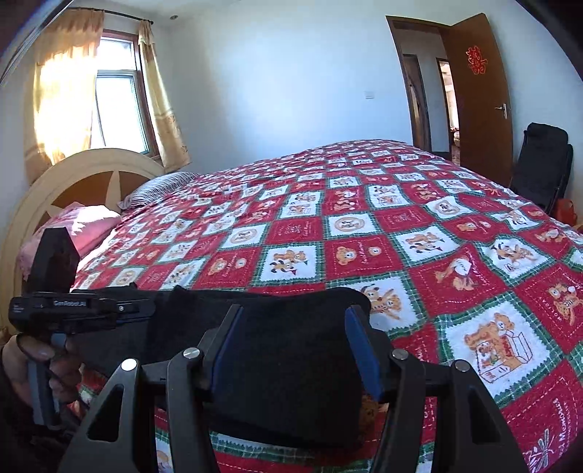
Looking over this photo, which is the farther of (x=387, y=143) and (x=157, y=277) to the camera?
(x=387, y=143)

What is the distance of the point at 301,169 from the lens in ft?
2.829

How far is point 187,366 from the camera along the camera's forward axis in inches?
2.42

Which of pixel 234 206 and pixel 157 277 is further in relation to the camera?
pixel 234 206

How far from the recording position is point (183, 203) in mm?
799

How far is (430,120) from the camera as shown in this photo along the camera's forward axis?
3.010m

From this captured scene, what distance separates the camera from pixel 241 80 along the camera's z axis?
73.69 inches

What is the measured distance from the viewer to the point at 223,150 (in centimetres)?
231.9

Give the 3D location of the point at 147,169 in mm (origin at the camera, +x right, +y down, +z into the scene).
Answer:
(-1232, -679, 1508)

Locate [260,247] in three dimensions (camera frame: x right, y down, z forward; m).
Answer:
(-0.053, -0.005, 0.359)

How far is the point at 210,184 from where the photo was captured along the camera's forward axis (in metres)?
1.078

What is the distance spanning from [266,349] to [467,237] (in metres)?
0.284

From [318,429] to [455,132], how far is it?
5013mm

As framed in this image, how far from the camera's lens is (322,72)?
1.775 metres

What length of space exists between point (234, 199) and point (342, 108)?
6.463 ft

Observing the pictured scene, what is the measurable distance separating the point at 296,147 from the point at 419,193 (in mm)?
2081

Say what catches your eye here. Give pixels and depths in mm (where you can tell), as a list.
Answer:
- brown door (477, 94)
- striped pillow (160, 185): 1303 mm
- headboard (83, 182)
- black pants (291, 349): 147 mm
- quilt (364, 218): 382 mm
- black chair (543, 163)

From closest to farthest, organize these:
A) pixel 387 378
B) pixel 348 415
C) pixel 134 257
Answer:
1. pixel 387 378
2. pixel 348 415
3. pixel 134 257
